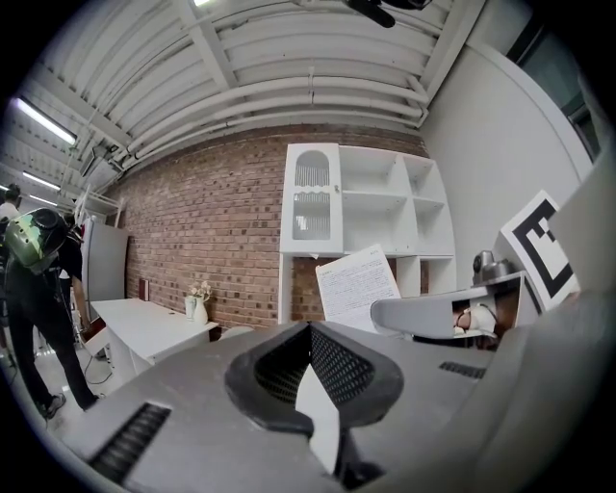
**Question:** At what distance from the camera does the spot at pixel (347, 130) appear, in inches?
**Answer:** 46.7in.

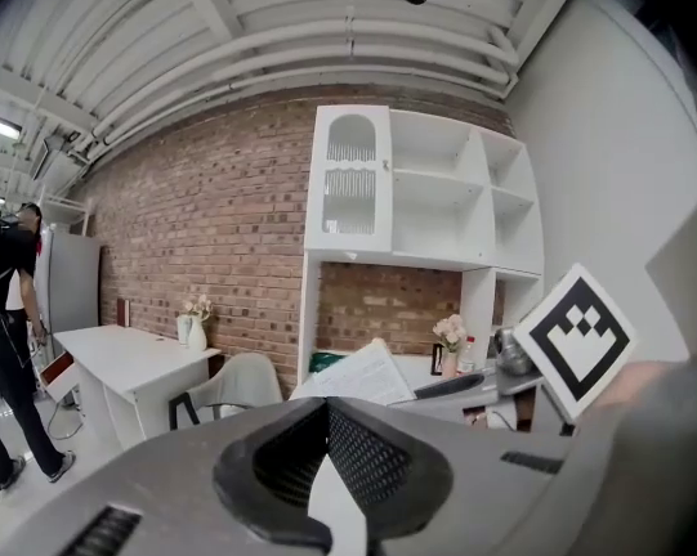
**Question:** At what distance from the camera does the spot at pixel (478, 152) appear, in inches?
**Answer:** 29.2in.

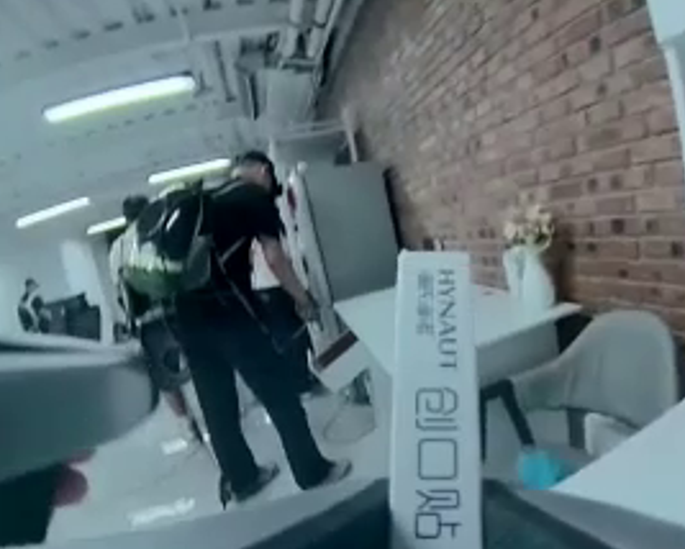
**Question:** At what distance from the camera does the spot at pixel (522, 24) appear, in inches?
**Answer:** 40.2in.

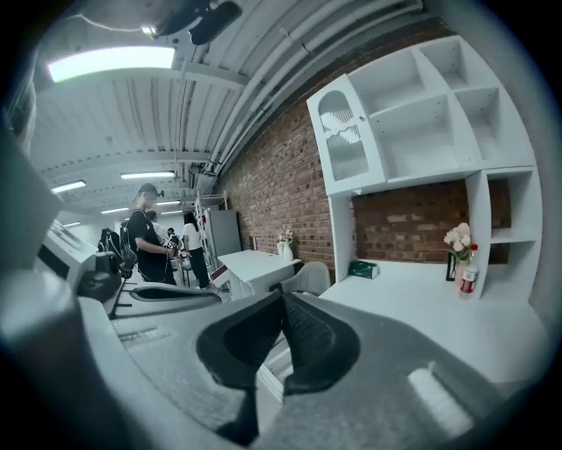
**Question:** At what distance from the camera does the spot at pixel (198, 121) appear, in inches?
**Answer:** 65.0in.

